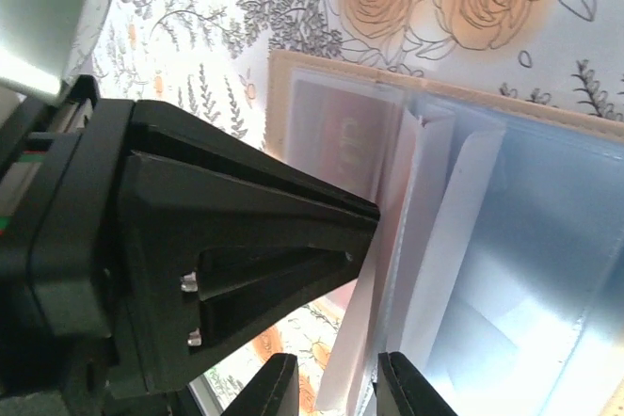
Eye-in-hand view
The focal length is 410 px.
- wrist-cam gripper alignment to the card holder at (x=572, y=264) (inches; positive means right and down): (+2.3, -0.8)
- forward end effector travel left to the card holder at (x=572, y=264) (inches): 0.7
